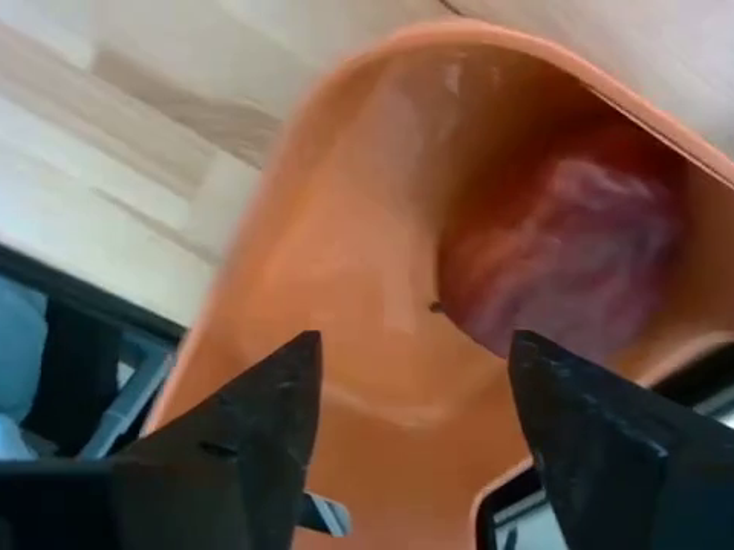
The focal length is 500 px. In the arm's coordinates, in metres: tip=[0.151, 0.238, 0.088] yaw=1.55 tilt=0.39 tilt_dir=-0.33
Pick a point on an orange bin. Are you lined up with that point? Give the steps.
Orange bin: pixel (433, 101)
Going straight down, the gripper lands at: (445, 171)
Offset right in the picture ≈ -0.005 m
Offset up in the picture ≈ 0.024 m
Picture right, in the arm's axes = (cos(yaw), sin(yaw)) = (cos(1.55), sin(1.55)) = (0.021, 1.000)
Picture up, in the arm's axes = (-sin(yaw), cos(yaw)) = (-1.000, 0.021)
Move = offset right · picture right + offset up · picture up = -0.005 · (0.021, 1.000) + 0.024 · (-1.000, 0.021) = (-0.024, -0.004) m
New position = tip + move = (0.151, 0.238) + (-0.024, -0.004) = (0.127, 0.234) m
Length of the move = √((-0.024)² + (-0.004)²) = 0.024 m
Lined up (within 0.02 m)? 0.024 ≥ 0.02, so no
